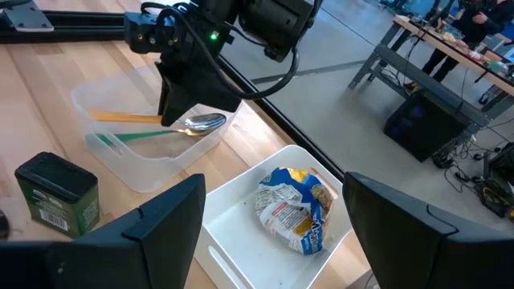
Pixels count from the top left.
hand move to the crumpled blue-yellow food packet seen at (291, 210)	Right: 3.2 centimetres; down: 12.9 centimetres; forward: 16.8 centimetres
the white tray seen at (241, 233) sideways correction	Left: 3.0 centimetres
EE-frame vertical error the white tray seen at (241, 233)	Down: 17.5 centimetres
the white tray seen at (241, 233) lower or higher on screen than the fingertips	Lower
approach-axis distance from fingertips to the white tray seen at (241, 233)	18.4 centimetres
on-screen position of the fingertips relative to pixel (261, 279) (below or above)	Above
